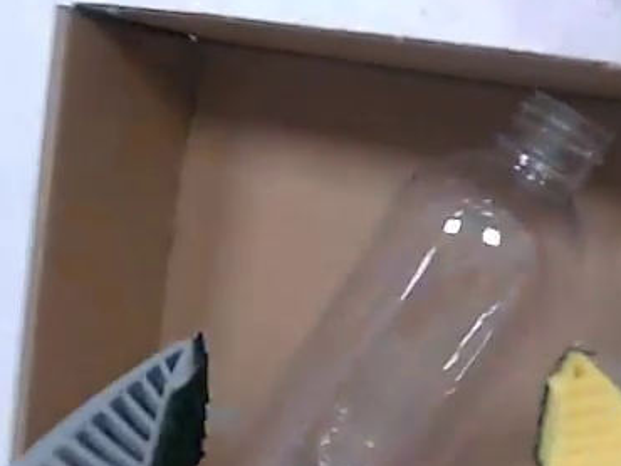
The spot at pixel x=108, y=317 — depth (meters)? roughly 0.221 m
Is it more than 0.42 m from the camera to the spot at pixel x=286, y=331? no
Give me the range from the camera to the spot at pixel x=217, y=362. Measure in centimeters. roughly 24.0 cm
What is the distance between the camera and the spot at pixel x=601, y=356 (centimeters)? roughly 19.1 cm
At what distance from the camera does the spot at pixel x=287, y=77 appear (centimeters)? roughly 22.1 cm
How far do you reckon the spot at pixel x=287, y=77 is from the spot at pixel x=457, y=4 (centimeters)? roughly 5.3 cm
